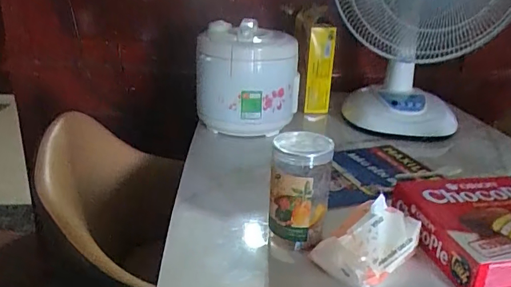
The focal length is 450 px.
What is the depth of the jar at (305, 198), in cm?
64.5
